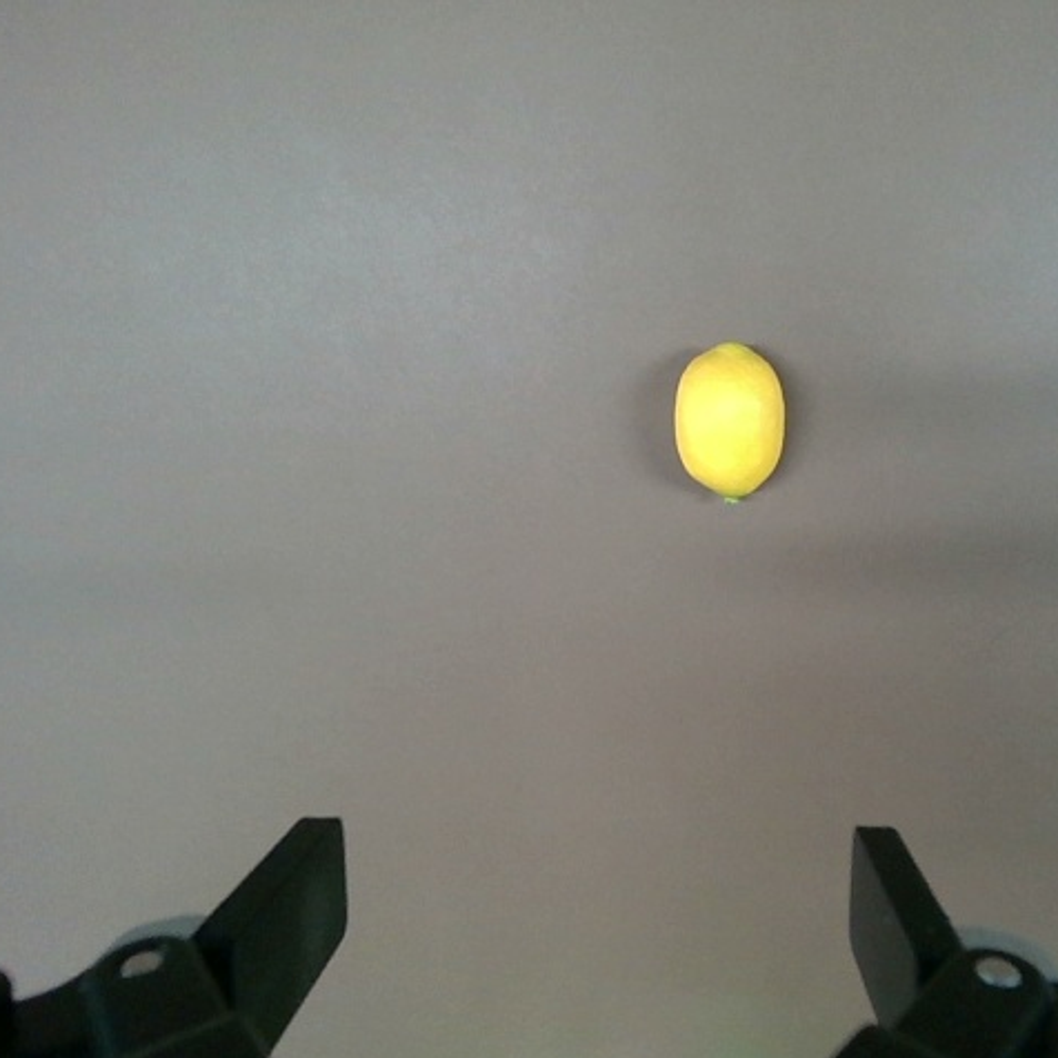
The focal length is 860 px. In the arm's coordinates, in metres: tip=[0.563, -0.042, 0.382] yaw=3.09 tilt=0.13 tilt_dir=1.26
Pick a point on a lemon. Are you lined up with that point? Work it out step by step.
Lemon: pixel (727, 390)
Going straight down, the gripper lands at: (657, 511)
Offset right in the image: about 0.041 m
Offset up in the image: about 0.077 m
Image right, in the arm's axes = (cos(yaw), sin(yaw)) = (cos(3.09), sin(3.09)) = (-0.999, 0.052)
Image up, in the arm's axes = (-sin(yaw), cos(yaw)) = (-0.052, -0.999)
Move = offset right * image right + offset up * image up = 0.041 * (-0.999, 0.052) + 0.077 * (-0.052, -0.999) = (-0.045, -0.075) m
Target = tip + move = (0.563, -0.042) + (-0.045, -0.075) = (0.518, -0.117) m
Length of the move = sqrt((-0.045)^2 + (-0.075)^2) = 0.087 m
Lined up (within 0.02 m)? 0.087 >= 0.02, so no
